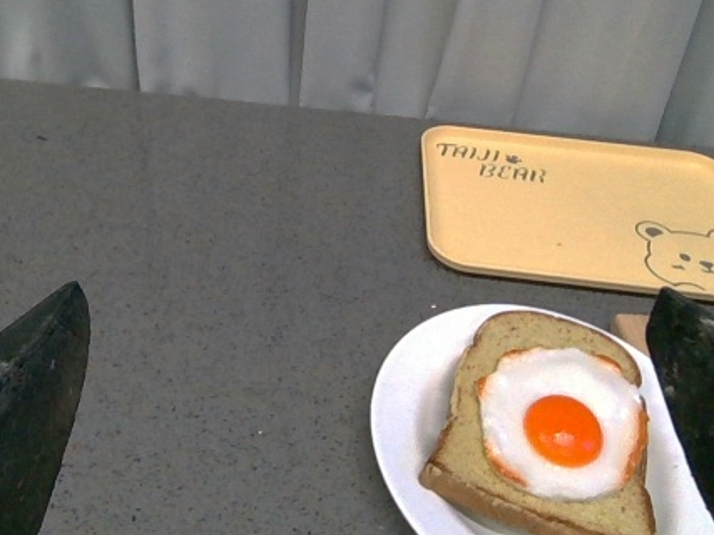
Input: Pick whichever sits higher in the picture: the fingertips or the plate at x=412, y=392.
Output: the fingertips
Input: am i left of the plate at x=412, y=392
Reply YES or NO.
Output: YES
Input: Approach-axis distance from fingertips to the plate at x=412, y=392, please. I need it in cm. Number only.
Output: 20
